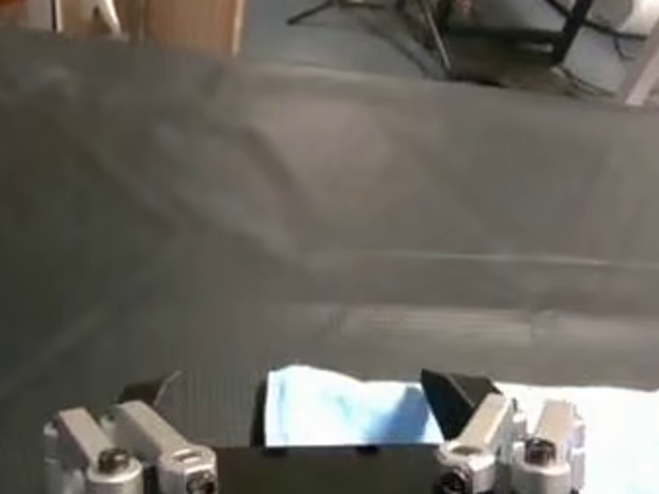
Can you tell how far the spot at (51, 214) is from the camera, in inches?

10.5in

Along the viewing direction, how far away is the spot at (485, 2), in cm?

269.1cm

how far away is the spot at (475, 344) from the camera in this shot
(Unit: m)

0.267m

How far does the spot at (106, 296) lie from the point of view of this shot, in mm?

243mm

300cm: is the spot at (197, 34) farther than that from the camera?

no

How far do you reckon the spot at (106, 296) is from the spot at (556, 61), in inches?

91.8in

